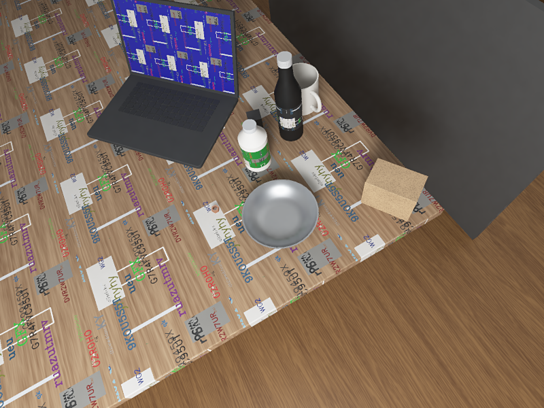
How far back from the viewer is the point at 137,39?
97.7cm

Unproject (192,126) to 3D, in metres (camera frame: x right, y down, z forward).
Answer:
(-0.205, -0.201, 0.948)

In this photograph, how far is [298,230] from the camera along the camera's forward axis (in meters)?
0.79

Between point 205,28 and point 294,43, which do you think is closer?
point 205,28

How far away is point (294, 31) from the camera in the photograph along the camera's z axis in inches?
73.09

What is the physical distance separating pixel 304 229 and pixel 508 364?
0.90 metres

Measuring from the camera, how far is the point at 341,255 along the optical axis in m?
0.76

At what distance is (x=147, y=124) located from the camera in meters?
0.97

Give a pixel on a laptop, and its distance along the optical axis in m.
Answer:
(172, 80), 1.025 m

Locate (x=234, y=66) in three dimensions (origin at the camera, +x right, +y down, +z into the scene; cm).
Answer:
(-9.5, -34.4, 92.0)

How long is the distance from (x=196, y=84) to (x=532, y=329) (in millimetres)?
1306

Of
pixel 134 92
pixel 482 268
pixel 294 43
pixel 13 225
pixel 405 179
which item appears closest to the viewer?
pixel 405 179

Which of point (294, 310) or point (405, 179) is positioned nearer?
point (405, 179)

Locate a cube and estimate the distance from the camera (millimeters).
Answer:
[255, 116], 913 millimeters

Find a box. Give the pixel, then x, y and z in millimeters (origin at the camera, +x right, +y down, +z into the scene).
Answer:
[393, 189], at (238, -29, 720)

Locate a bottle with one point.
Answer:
[288, 100]

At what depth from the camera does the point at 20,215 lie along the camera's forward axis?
35.09 inches

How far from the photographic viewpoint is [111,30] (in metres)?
1.19

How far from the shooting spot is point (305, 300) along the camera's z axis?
4.349 ft

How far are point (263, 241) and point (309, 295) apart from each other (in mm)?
637

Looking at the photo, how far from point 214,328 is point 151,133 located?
1.725 ft
